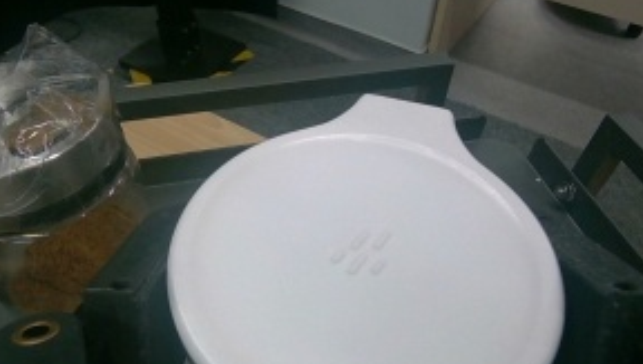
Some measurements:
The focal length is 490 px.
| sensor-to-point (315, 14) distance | 167.9 cm |
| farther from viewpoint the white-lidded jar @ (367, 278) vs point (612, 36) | point (612, 36) |
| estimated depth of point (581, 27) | 187.9 cm |
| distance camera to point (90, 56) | 149.1 cm |
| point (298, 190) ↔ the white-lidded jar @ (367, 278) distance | 2.1 cm |
